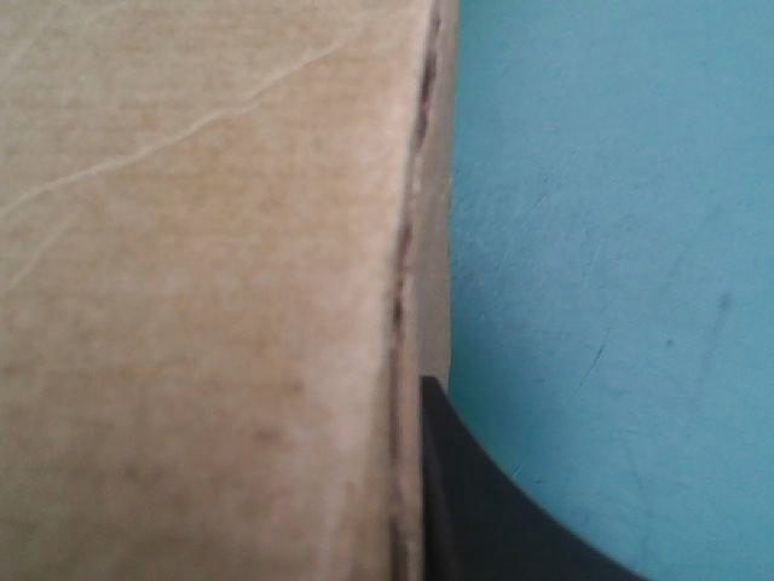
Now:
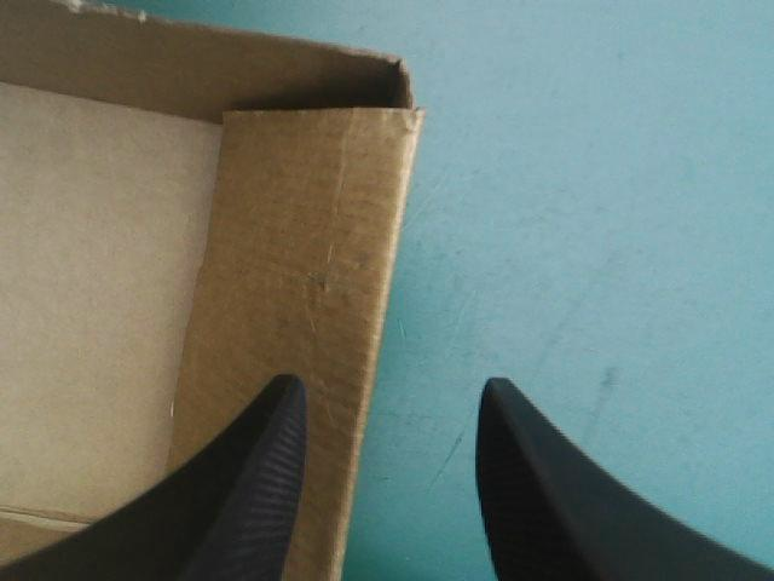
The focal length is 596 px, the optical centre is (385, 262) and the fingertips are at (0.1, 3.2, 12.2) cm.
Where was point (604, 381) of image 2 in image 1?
[721, 305]
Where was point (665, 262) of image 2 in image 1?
[763, 210]
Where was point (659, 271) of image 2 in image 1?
[759, 218]
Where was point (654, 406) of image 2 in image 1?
[768, 324]
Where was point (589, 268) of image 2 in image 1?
[697, 217]
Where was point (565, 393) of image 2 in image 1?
[688, 314]
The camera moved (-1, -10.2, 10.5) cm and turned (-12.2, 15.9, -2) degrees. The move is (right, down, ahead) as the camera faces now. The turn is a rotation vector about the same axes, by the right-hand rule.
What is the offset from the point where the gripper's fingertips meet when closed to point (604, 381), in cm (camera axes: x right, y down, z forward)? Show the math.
Match in image 1: (721, 305)
Lens distortion: small
Corrected for the turn = (721, 305) rotated by (12.2, -15.9, 2) degrees = (530, 187)
Shift in y = 187 - 381 = -194 px
Pixels from centre = 187 - 262 = -75 px
Depth = (focal length * move down - pixels from centre * move ahead) / shift = (596 * (-10.2) - (-75) * 10.5) / (-194) = (-6079.2 - (-787.5)) / (-194) = -5291.7 / (-194) = 27.3 cm
Right of the camera = (x - centre x) * depth / focal length = (604 - 385) * 27.3 / 596 = 10.0 cm
Down from the camera = (y - centre y) * depth / focal length = (381 - 262) * 27.3 / 596 = 5.5 cm
From the fingertips = (right, down, depth) - fingertips = (10.0, 5.5, 27.3) - (0.1, 3.2, 12.2) = (9.9, 2.3, 15.1) cm
Would the fingertips close on that exact spot? no
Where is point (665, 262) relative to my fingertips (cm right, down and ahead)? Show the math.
Match in image 1: (763, 210)
Lens distortion: small
Corrected for the turn = (763, 210) rotated by (12.2, -15.9, 2) degrees = (574, 101)
Shift in y = 101 - 262 = -161 px
Pixels from centre = 101 - 262 = -161 px
Depth = (focal length * move down - pixels from centre * move ahead) / shift = (596 * (-10.2) - (-161) * 10.5) / (-161) = (-6079.2 - (-1690.5)) / (-161) = -4388.7 / (-161) = 27.3 cm
Right of the camera = (x - centre x) * depth / focal length = (665 - 385) * 27.3 / 596 = 12.8 cm
Down from the camera = (y - centre y) * depth / focal length = (262 - 262) * 27.3 / 596 = 0.0 cm
From the fingertips = (right, down, depth) - fingertips = (12.8, 0.0, 27.3) - (0.1, 3.2, 12.2) = (12.7, -3.2, 15.1) cm
Would the fingertips close on that exact spot? no
